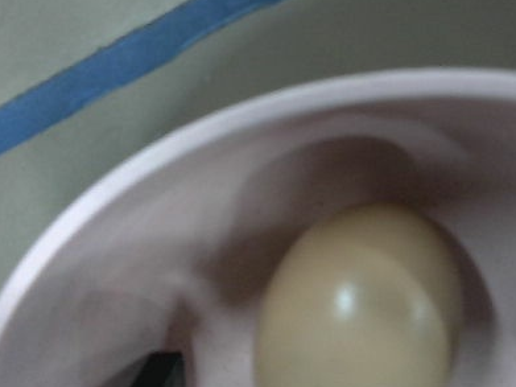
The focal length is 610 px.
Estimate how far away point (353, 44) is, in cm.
14.4
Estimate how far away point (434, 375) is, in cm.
12.7
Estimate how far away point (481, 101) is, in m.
0.14
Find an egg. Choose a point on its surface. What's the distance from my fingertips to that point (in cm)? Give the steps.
Where the fingertips would meet: pixel (363, 362), depth: about 16.0 cm
Egg: pixel (360, 324), depth: about 12.5 cm
Ahead = object depth - fingertip depth = 12.5 - 16.0 = -3.5 cm
Right of the fingertips: about -0.3 cm
Down from the fingertips: about -2.0 cm
Straight-line distance = sqrt(ahead^2 + right^2 + down^2) = sqrt((-3.5)^2 + (-0.3)^2 + (-2.0)^2) = 4.0 cm
